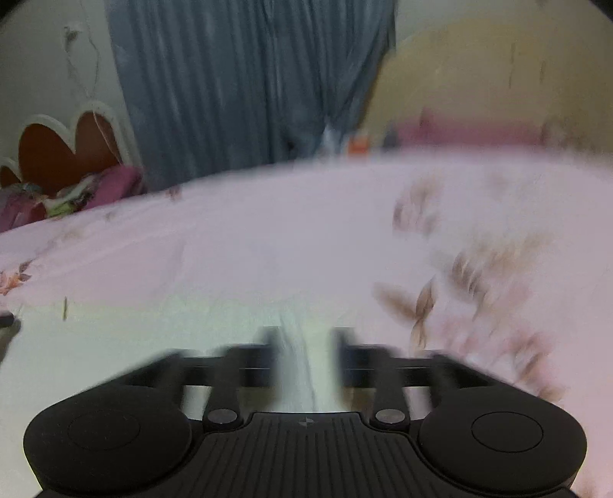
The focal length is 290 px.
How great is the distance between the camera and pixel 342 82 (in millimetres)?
1103

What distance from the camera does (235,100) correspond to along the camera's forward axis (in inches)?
44.93

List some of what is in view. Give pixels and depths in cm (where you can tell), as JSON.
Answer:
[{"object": "garment", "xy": [153, 337], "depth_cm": 19.5}, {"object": "red scalloped headboard", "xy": [65, 149]}]

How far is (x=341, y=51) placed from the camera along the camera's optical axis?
1020 mm

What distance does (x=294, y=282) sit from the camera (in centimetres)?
22.8

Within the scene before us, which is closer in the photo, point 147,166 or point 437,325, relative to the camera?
point 437,325

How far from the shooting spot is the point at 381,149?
1.27m

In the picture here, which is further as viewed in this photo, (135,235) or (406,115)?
(406,115)

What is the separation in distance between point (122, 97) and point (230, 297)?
1531mm

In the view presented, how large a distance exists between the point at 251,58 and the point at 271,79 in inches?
5.63

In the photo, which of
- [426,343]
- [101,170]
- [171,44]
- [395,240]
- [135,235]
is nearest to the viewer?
[426,343]

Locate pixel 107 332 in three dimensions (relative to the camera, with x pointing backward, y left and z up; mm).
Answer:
(-199, 174, -60)

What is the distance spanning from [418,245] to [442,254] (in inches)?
0.92

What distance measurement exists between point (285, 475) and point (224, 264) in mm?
222

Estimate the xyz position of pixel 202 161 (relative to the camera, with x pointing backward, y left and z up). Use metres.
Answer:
(-1.327, 0.529, 0.520)

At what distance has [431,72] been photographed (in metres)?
1.06

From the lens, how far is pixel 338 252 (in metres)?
0.25

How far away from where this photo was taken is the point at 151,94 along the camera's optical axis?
105.7 cm
